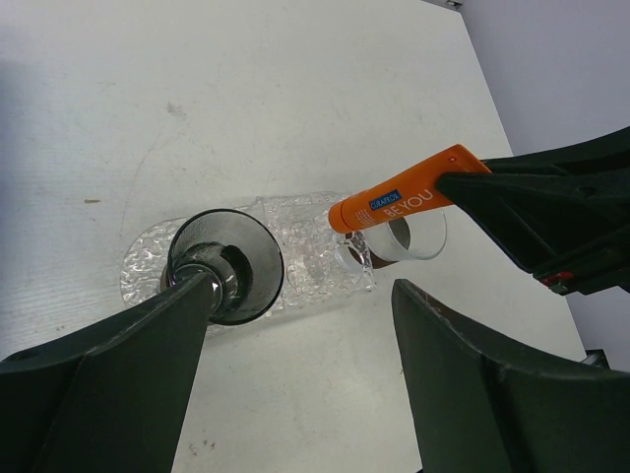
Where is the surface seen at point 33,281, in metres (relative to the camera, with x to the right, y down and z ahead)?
(-0.219, 0.032, 0.300)

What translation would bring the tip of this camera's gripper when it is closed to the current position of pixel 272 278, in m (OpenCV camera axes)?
(-0.025, 0.011, 0.141)

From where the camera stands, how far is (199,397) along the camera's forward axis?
13.32 inches

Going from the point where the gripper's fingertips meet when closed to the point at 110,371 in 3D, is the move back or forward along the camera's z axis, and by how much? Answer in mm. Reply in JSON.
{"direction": "back", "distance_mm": 71}

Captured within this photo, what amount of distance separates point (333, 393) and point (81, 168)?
32.5 cm

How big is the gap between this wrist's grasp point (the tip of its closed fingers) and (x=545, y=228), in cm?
15.7

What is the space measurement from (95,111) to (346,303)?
1.047 ft

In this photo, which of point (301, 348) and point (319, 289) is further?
point (319, 289)

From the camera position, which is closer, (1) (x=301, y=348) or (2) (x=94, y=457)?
(2) (x=94, y=457)

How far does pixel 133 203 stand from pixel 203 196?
66mm

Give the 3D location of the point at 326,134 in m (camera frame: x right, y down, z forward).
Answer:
(0.017, -0.137, 0.499)

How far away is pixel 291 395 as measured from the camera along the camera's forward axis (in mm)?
381

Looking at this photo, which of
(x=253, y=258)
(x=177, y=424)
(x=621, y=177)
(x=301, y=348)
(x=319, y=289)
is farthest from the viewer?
(x=319, y=289)

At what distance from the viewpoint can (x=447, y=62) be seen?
699mm

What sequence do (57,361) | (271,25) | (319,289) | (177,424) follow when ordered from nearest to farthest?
1. (57,361)
2. (177,424)
3. (319,289)
4. (271,25)

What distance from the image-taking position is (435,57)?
0.685 m

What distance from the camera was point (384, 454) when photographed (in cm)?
41.6

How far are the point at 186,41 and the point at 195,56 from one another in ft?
0.063

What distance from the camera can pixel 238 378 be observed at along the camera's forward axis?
1.180 feet

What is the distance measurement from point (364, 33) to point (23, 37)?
447 millimetres

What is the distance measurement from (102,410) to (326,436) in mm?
356

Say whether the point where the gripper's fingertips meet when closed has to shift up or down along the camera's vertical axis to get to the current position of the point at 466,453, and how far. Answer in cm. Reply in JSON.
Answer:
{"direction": "down", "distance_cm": 2.5}

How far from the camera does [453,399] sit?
0.082 m

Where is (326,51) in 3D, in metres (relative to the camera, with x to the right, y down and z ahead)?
(0.019, -0.266, 0.542)

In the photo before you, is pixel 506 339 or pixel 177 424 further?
pixel 177 424

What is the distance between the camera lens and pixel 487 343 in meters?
0.083

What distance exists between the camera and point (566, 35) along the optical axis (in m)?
0.664
